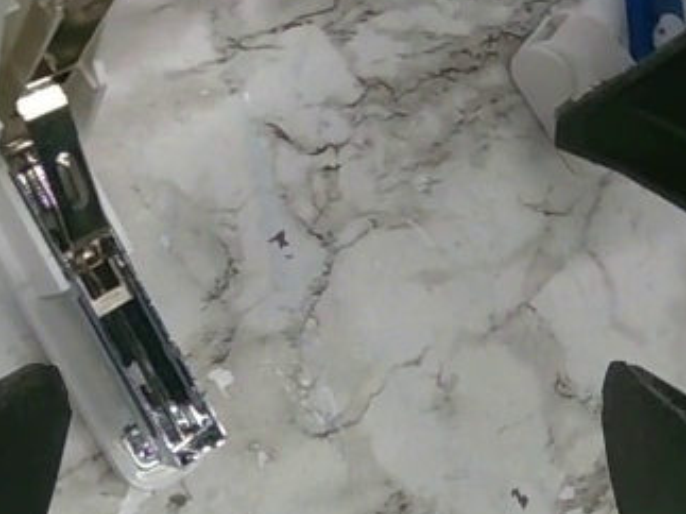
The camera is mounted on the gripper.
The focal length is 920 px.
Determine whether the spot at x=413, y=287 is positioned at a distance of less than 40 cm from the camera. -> yes
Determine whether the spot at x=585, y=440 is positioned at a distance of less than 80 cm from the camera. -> yes
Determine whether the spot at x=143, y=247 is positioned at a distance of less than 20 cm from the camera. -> no
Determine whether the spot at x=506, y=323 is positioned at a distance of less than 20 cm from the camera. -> no
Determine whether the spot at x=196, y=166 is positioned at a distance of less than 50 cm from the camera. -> yes
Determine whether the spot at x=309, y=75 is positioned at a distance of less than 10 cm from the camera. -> no
